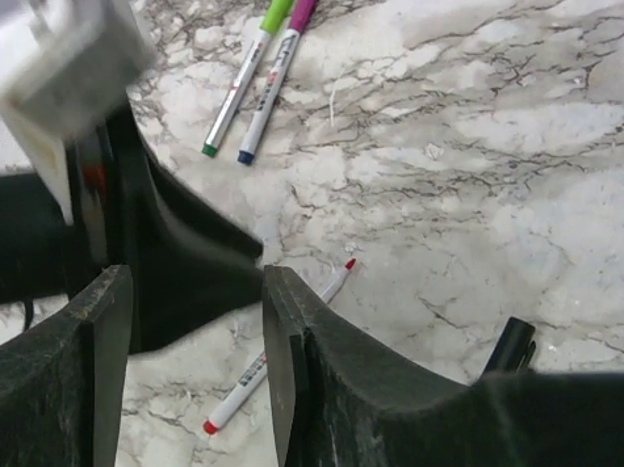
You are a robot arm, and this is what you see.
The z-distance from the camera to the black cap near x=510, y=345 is 257 mm.
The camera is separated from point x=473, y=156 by 301 mm.
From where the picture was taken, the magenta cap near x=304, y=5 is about 394 mm away.
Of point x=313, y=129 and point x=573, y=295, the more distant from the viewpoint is point x=313, y=129.
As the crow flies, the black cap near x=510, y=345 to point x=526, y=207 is 65 mm.
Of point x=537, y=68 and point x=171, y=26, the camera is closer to point x=537, y=68.
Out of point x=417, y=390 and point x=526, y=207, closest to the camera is point x=417, y=390.
